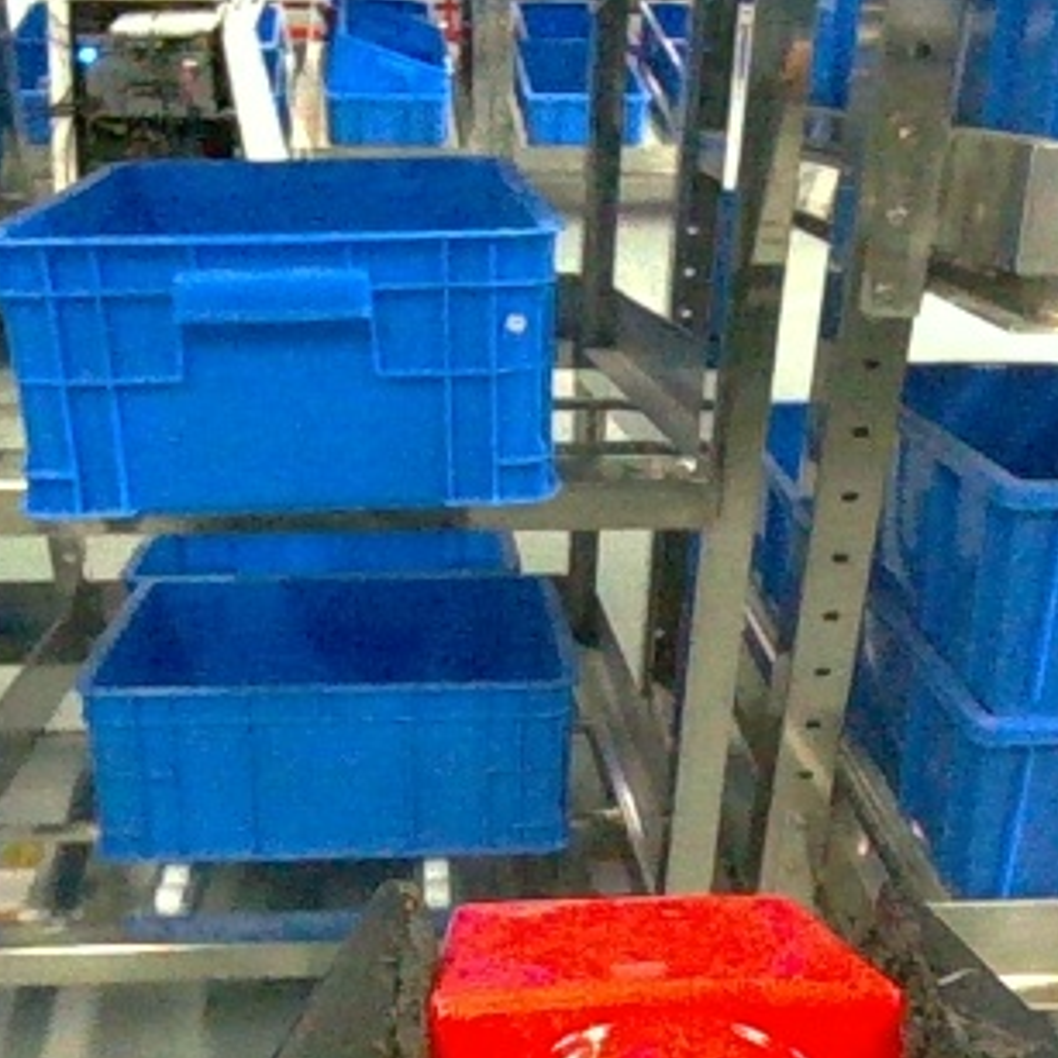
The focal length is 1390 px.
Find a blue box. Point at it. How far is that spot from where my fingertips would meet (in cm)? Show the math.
Where the fingertips would meet: pixel (639, 935), depth: about 10.1 cm
Blue box: pixel (273, 718), depth: about 116.4 cm
Forward = object depth - fingertip depth = 116.4 - 10.1 = 106.3 cm
Right of the fingertips: about -21.2 cm
Down from the fingertips: about 5.8 cm
Straight-line distance = sqrt(forward^2 + right^2 + down^2) = sqrt(106.3^2 + (-21.2)^2 + 5.8^2) = 108.5 cm
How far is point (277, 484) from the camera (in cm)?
81.0
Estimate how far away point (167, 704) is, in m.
1.154
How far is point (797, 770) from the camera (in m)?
1.114
